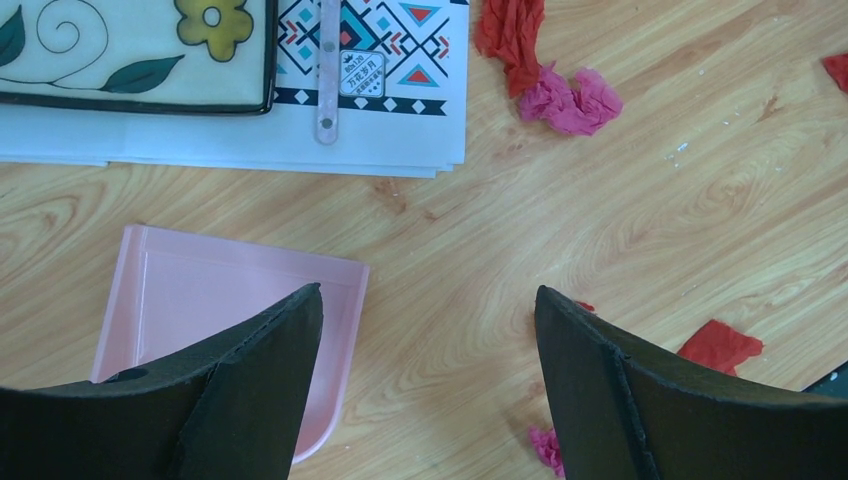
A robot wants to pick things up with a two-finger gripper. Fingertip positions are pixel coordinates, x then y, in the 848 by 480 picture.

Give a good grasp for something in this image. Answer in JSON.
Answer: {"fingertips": [[323, 367], [365, 381]]}

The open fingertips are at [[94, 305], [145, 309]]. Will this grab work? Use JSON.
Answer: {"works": true}

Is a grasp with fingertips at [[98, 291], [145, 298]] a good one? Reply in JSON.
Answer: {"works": true}

